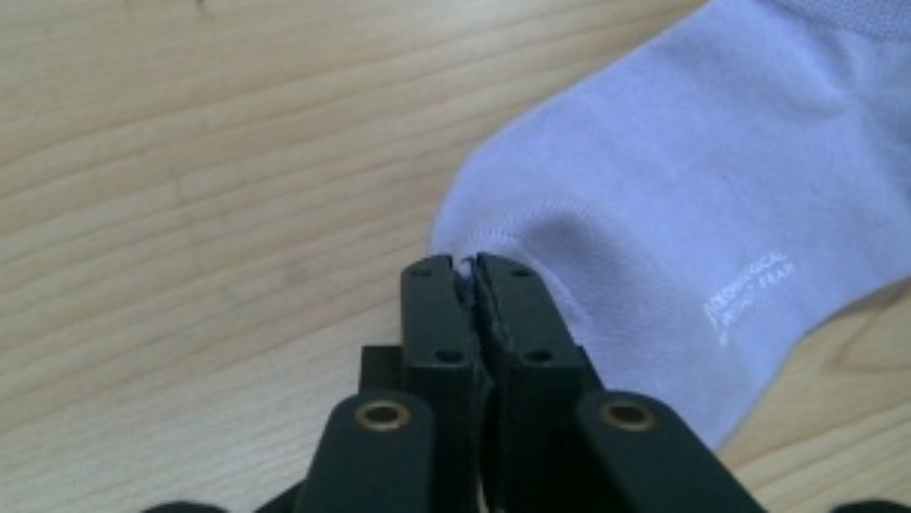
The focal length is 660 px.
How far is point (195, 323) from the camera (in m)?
0.15
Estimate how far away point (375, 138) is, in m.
0.18
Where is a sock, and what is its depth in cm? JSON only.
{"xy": [763, 171], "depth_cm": 16.7}
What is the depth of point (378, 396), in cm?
7.4
